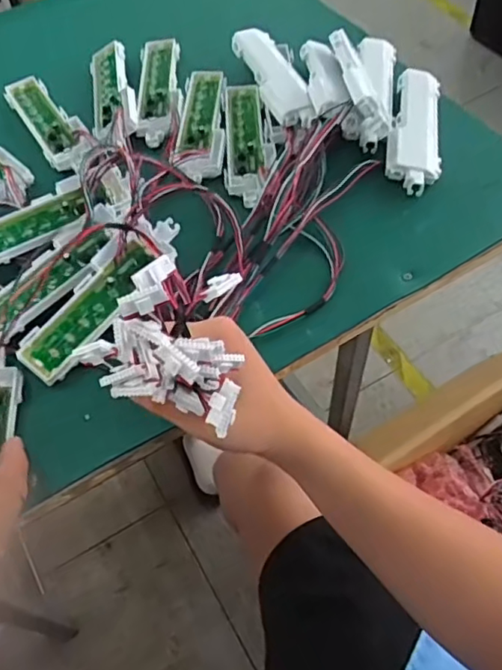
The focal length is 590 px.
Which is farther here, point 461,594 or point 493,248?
point 493,248

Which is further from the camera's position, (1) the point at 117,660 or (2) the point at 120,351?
(1) the point at 117,660

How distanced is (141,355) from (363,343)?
48.5cm

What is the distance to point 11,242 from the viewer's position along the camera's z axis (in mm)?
488

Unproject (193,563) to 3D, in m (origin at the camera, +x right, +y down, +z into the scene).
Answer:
(-0.103, 0.408, 1.035)

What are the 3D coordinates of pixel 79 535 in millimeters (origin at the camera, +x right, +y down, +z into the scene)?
(-303, 355, 1020)

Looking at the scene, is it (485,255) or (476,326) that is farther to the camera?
(476,326)

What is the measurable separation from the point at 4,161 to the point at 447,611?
529 millimetres

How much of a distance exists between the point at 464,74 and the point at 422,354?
84.1 centimetres

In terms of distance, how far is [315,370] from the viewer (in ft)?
3.461

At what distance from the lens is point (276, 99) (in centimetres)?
55.8

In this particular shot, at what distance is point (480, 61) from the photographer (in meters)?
1.594

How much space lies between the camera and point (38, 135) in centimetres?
57.3

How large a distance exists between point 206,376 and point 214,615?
0.805 metres

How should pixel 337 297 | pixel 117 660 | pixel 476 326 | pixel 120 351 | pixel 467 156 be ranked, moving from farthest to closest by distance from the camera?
pixel 476 326 → pixel 117 660 → pixel 467 156 → pixel 337 297 → pixel 120 351

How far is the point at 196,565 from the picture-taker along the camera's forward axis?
1.033 meters

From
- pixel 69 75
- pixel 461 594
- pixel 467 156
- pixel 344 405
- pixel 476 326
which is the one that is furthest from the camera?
pixel 476 326

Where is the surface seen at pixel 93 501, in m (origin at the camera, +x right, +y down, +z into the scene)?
(-0.287, 0.302, 1.052)

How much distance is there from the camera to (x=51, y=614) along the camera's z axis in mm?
944

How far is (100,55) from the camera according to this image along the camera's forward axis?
2.031 feet

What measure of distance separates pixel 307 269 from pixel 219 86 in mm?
240

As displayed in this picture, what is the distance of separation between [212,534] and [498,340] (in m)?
0.755

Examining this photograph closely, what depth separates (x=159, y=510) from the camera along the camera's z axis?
108.1 cm
